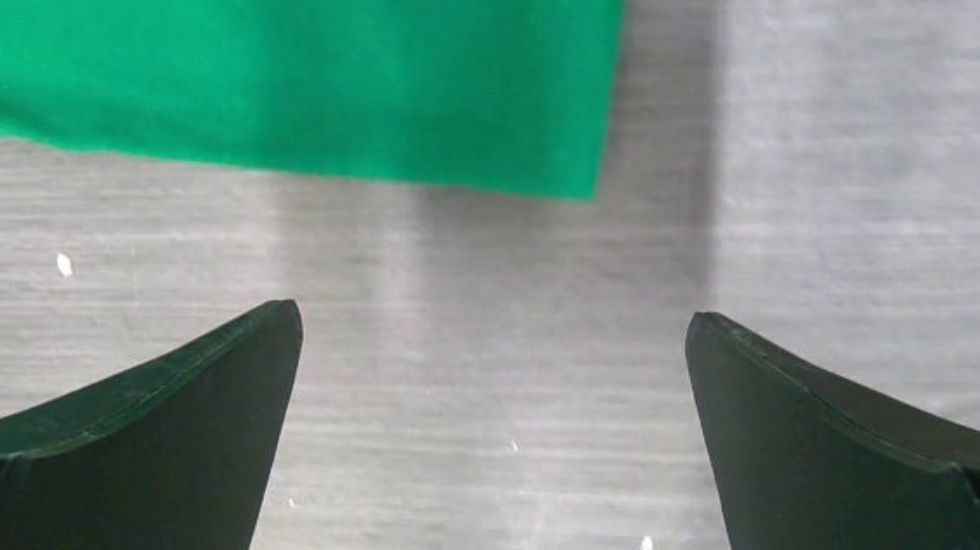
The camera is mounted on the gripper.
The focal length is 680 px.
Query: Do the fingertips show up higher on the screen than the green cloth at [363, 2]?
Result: no
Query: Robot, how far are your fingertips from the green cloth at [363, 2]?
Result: 0.075 m
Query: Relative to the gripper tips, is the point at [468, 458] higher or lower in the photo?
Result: lower
